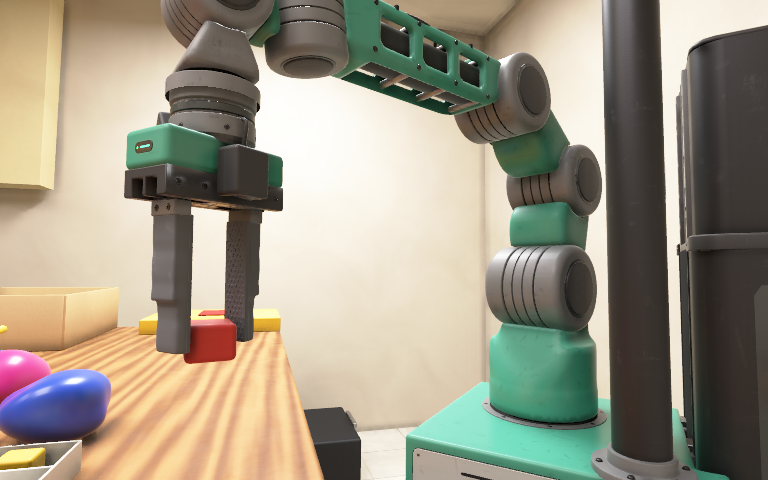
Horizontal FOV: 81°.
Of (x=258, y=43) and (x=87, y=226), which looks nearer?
(x=258, y=43)

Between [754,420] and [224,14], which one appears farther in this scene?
[754,420]

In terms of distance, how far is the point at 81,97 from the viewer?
7.775 feet

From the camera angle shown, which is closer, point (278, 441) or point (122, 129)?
point (278, 441)

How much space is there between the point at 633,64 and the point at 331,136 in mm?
2397

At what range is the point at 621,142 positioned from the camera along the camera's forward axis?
434mm

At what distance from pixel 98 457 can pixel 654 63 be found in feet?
2.458

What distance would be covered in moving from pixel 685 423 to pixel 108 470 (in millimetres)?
697

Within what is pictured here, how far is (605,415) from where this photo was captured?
1.944ft

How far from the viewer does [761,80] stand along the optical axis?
0.446 meters

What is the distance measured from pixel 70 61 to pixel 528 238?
8.898 feet

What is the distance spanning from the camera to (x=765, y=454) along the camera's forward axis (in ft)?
1.366

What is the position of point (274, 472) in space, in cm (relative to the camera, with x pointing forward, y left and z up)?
(50.3, 12.3, -26.1)

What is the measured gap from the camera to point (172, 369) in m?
1.000

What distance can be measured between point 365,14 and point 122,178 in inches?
95.67

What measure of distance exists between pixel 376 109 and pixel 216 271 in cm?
136.7

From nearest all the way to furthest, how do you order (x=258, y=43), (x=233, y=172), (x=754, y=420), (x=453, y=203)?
(x=233, y=172), (x=258, y=43), (x=754, y=420), (x=453, y=203)

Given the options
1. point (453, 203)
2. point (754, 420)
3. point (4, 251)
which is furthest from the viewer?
point (453, 203)

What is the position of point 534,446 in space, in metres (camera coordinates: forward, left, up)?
(0.490, -0.165, -0.226)

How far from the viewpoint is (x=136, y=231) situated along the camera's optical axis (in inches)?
94.59

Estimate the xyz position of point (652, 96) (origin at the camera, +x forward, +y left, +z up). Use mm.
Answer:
(427, -256, 137)

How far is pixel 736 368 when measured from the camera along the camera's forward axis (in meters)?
0.431

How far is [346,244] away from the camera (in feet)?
8.868
